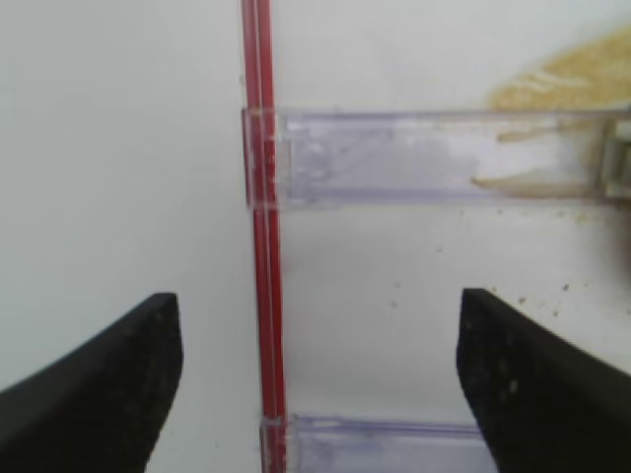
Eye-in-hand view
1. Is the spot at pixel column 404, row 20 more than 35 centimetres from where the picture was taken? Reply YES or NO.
NO
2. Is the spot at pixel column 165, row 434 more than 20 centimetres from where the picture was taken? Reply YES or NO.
YES
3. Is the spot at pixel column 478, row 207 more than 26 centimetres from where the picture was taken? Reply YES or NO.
NO
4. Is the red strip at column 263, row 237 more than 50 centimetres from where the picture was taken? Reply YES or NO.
NO
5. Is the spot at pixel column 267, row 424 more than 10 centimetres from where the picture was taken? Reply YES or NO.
YES
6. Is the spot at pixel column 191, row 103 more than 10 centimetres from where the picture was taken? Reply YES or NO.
YES
